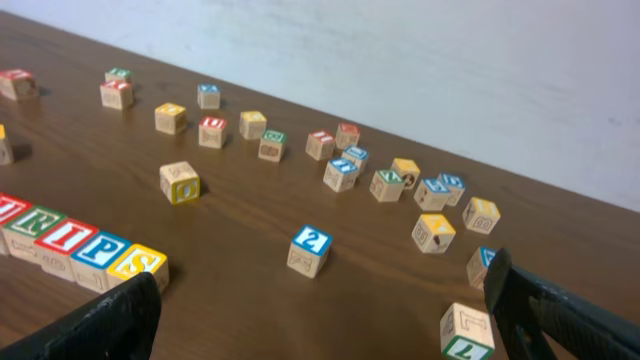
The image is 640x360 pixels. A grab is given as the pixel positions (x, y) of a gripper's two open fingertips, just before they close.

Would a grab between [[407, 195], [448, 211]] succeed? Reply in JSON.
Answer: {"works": true}

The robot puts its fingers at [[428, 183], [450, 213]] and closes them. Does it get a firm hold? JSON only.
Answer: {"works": true}

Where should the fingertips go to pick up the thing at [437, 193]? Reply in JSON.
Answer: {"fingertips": [[408, 190], [446, 213]]}

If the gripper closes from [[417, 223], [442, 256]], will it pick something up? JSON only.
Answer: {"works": true}

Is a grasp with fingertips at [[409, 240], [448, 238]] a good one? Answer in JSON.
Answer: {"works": true}

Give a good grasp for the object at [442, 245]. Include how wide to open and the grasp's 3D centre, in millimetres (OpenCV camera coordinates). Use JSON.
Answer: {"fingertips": [[403, 232], [455, 250]], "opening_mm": 60, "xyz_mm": [125, 69, 361]}

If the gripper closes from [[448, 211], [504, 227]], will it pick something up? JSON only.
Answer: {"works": true}

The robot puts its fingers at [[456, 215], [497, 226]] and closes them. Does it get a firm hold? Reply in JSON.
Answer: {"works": true}

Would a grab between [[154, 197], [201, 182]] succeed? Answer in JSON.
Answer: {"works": true}

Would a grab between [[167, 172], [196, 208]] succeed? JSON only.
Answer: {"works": true}

